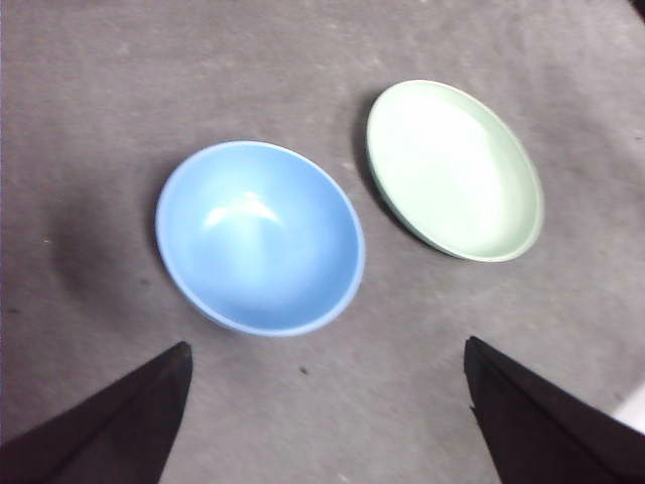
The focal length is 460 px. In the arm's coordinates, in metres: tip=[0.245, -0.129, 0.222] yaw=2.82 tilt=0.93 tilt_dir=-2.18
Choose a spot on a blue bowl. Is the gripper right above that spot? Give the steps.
Blue bowl: pixel (260, 242)
Going straight down, the gripper lands at: (216, 442)
Gap right in the picture ~ 0.013 m
Gap up in the picture ~ 0.137 m
Picture right, in the arm's axes = (cos(yaw), sin(yaw)) = (cos(2.82), sin(2.82)) = (-0.949, 0.316)
Picture up, in the arm's axes = (-sin(yaw), cos(yaw)) = (-0.316, -0.949)
Move = gap right * picture right + gap up * picture up = 0.013 * (-0.949, 0.316) + 0.137 * (-0.316, -0.949) = (-0.056, -0.126) m
Goal = tip + move = (0.245, -0.129) + (-0.056, -0.126) = (0.189, -0.255) m
Distance to move = sqrt((-0.056)**2 + (-0.126)**2) = 0.138 m
Lined up (within 0.02 m)? 0.138 >= 0.02, so no
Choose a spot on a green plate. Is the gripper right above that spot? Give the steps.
Green plate: pixel (456, 175)
Going straight down, the gripper lands at: (216, 442)
Gap right in the picture ~ 0.211 m
Gap up in the picture ~ 0.260 m
Picture right, in the arm's axes = (cos(yaw), sin(yaw)) = (cos(2.82), sin(2.82)) = (-0.949, 0.316)
Picture up, in the arm's axes = (-sin(yaw), cos(yaw)) = (-0.316, -0.949)
Move = gap right * picture right + gap up * picture up = 0.211 * (-0.949, 0.316) + 0.260 * (-0.316, -0.949) = (-0.282, -0.180) m
Goal = tip + move = (0.245, -0.129) + (-0.282, -0.180) = (-0.037, -0.309) m
Distance to move = sqrt((-0.282)**2 + (-0.180)**2) = 0.335 m
Lined up (within 0.02 m)? 0.335 >= 0.02, so no
